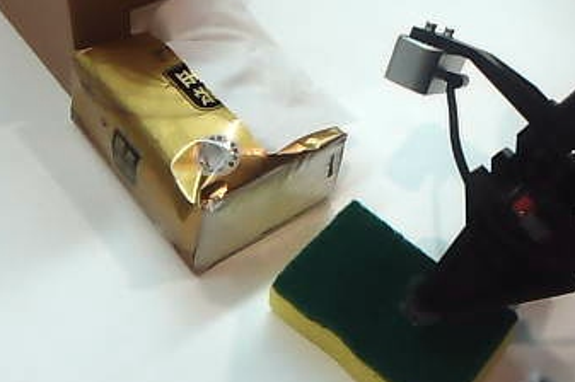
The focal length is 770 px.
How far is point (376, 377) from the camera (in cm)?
36.1
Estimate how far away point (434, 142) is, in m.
0.51
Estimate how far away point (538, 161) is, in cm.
33.0
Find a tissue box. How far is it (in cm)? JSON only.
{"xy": [190, 161], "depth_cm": 39.3}
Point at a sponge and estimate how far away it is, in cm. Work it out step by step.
Position in the image: (342, 290)
Edges: (298, 257), (475, 381)
Size in the image = sqrt((475 - 298)^2 + (381 - 257)^2) = 216 px
Physical size: about 10.1 cm
Distance = focal length * physical size / size in the image = 770 * 10.1 / 216 = 36.0 cm
